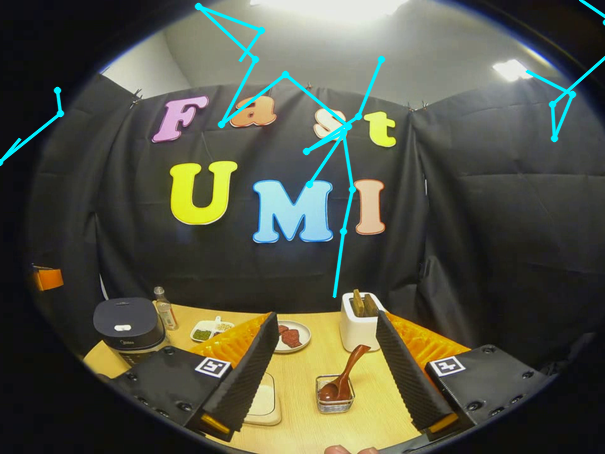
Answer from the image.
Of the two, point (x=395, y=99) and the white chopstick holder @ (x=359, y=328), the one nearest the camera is the white chopstick holder @ (x=359, y=328).
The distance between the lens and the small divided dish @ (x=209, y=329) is 62.0 cm.
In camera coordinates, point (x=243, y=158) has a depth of 87.9 cm.
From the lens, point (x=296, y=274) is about 91.3 cm away.
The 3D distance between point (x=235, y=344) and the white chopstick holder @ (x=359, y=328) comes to 52.7 cm.
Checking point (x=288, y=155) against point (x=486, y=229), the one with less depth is point (x=486, y=229).
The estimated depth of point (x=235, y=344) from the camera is 9.3 cm.
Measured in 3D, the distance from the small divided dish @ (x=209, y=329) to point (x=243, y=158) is 84.2 cm.
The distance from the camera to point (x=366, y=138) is 102.1 cm.
